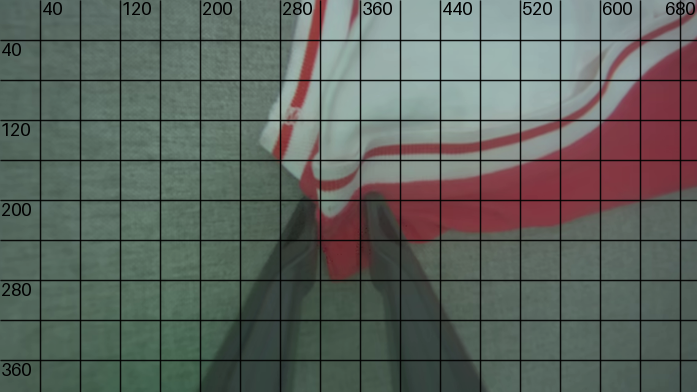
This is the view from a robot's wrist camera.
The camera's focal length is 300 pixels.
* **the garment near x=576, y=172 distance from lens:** 10.8 cm
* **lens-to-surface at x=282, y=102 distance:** 9.1 cm
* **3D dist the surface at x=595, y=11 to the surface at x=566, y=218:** 8.0 cm
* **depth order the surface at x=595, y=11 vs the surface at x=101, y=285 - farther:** The surface at x=595, y=11
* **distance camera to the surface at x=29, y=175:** 8.0 cm
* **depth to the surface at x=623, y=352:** 12.3 cm
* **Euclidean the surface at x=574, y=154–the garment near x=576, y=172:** 0.8 cm
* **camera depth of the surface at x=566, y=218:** 11.1 cm
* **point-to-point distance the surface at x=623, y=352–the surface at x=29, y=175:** 22.2 cm
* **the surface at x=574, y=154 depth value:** 10.4 cm
